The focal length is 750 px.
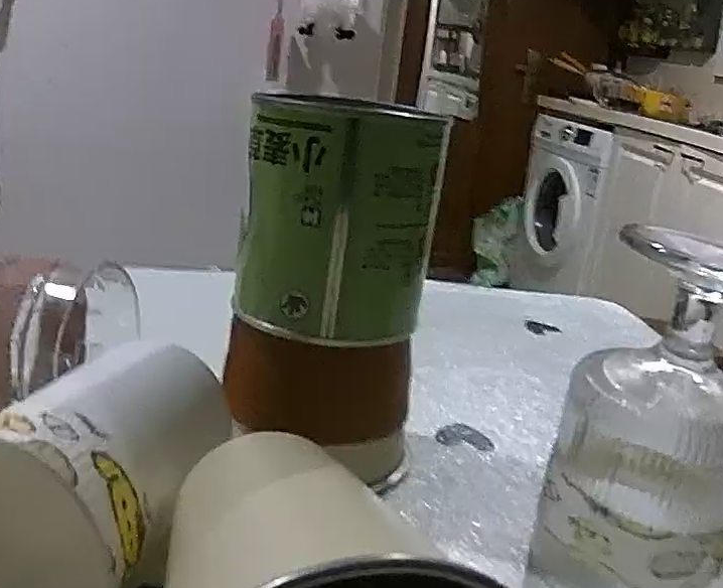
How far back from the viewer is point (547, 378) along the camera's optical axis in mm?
422

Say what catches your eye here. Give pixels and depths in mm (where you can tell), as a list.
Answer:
- tin (329, 293): 256 mm
- inverted glass (662, 462)

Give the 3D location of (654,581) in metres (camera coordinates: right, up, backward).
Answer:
(0.095, -0.088, -0.214)

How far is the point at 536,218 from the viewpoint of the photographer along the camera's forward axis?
9.653 feet

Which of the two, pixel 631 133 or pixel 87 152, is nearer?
pixel 87 152

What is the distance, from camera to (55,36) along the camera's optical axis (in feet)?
3.320

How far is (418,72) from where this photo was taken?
129.37 inches

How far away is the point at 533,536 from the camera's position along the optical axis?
0.252m

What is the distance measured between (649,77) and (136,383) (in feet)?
10.686

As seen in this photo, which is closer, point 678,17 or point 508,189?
point 678,17

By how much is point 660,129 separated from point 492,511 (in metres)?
2.199

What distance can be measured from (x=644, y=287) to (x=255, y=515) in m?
2.257

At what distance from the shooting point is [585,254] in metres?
2.600

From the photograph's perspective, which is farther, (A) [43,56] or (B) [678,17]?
(B) [678,17]

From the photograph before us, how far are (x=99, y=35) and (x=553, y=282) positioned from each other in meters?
2.106

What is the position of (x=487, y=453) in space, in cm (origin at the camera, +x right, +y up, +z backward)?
(5.7, -7.0, -32.7)

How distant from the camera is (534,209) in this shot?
2959mm

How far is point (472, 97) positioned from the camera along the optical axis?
3211mm
